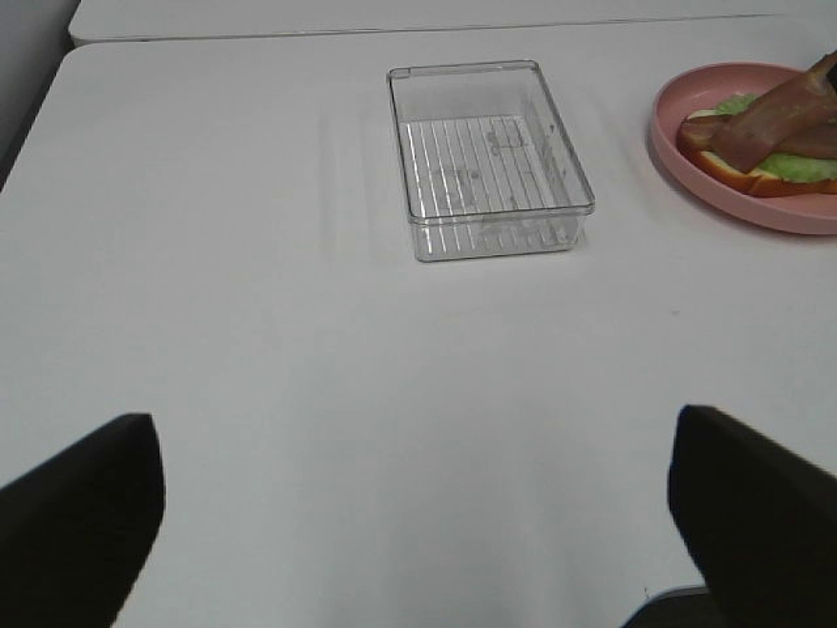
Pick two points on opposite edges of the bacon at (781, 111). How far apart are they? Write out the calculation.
True size ≈ 4.0 cm
Edge pixels: (769, 92), (796, 134)
Size in the image = √((796 - 769)² + (134 - 92)²) = 50 px
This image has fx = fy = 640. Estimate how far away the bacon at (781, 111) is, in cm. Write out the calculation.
Distance from the camera = focal length · true size / size in the image = 640 · 4.0 / 50 = 51.2 cm
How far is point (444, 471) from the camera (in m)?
0.37
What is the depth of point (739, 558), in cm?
10.0
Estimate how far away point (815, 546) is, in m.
0.08
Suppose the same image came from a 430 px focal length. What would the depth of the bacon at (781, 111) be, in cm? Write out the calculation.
Distance from the camera = focal length · true size / size in the image = 430 · 4.0 / 50 = 34.4 cm
